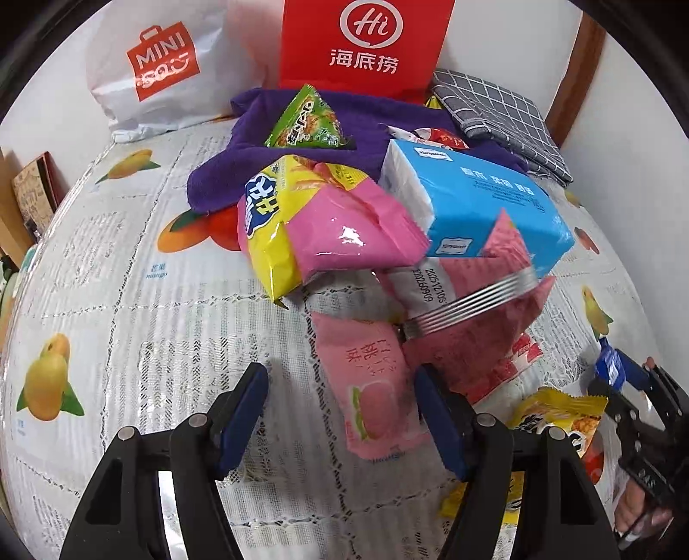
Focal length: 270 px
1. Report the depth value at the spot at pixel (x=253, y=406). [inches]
3.7
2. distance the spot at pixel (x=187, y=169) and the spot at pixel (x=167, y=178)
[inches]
0.9
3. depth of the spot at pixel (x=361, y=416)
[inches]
4.2
